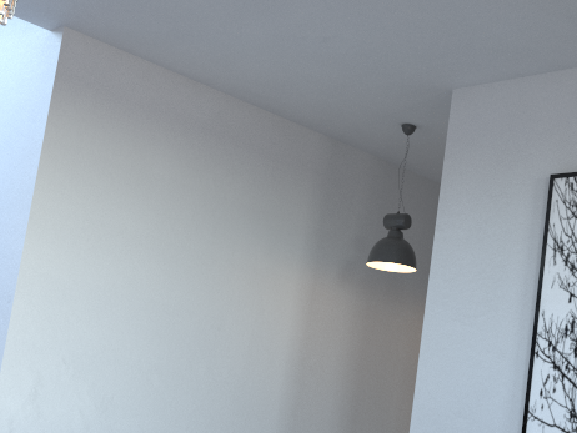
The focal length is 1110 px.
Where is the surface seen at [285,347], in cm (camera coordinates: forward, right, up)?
(676, -2, -81)

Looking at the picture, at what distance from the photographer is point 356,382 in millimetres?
7171

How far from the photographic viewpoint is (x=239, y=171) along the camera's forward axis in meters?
6.58

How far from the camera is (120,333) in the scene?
5.94 metres

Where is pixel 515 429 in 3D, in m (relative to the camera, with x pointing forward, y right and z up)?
(5.10, 1.05, -0.99)

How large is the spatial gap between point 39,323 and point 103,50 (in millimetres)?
1509

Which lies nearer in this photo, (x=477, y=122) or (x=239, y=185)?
(x=477, y=122)

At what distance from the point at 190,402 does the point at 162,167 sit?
1.34 metres

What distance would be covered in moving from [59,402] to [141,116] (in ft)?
5.33

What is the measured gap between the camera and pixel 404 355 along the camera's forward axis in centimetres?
750

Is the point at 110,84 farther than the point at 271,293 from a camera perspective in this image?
No

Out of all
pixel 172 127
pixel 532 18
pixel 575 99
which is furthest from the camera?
pixel 172 127

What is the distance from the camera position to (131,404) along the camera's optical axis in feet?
19.6

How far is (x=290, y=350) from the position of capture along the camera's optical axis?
22.3 ft

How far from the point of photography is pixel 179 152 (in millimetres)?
6283

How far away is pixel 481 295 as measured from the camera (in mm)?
5440

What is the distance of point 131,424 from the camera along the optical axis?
5.95 m

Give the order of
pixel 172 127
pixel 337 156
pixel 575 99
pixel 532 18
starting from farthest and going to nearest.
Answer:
pixel 337 156
pixel 172 127
pixel 575 99
pixel 532 18

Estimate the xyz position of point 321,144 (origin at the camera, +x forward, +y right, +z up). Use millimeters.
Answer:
(7068, 209, 458)

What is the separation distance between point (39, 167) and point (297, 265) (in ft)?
6.17

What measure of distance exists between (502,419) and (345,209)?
2339 millimetres

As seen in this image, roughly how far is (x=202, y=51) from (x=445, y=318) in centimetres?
189

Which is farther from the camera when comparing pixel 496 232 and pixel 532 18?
pixel 496 232
